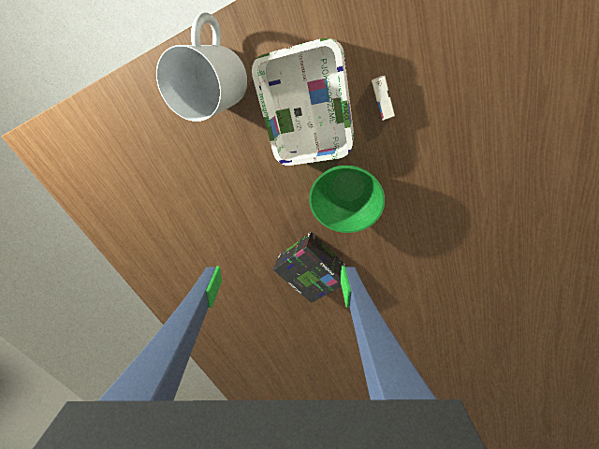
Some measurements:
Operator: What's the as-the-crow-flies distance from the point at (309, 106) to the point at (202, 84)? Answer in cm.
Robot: 16.5
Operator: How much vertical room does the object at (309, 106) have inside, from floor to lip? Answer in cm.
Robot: 3.5
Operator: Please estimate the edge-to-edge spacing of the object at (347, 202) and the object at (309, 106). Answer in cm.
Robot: 1.1
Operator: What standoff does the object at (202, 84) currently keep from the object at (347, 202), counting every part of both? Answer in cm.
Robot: 15.7
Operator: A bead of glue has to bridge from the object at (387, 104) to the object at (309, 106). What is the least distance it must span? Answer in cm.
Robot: 3.2
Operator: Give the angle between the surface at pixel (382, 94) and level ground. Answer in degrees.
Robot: 0
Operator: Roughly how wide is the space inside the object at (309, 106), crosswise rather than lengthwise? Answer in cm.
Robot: 10.1
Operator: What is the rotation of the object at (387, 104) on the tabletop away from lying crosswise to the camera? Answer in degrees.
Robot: 67
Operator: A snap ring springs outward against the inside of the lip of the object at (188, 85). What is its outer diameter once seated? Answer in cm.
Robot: 8.1
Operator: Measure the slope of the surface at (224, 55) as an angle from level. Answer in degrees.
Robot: 89
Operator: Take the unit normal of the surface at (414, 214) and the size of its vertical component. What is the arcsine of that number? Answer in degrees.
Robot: 90
